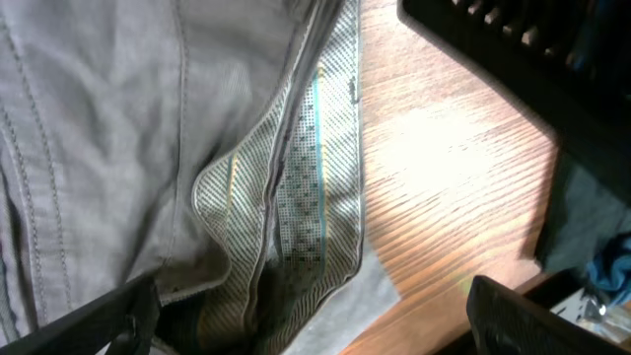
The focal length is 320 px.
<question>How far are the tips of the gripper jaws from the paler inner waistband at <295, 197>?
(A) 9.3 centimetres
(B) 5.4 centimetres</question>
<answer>A</answer>
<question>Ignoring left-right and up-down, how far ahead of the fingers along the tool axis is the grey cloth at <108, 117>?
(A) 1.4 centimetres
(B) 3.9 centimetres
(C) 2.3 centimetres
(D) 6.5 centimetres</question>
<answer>D</answer>
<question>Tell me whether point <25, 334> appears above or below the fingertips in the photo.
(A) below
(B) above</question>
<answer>A</answer>
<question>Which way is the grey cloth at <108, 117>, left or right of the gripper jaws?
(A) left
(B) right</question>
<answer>A</answer>
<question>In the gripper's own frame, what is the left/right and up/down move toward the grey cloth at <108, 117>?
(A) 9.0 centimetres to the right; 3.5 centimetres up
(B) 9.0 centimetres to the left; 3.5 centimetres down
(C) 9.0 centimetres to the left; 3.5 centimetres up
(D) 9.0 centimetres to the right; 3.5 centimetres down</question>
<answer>C</answer>
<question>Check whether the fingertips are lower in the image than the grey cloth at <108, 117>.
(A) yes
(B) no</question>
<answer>A</answer>
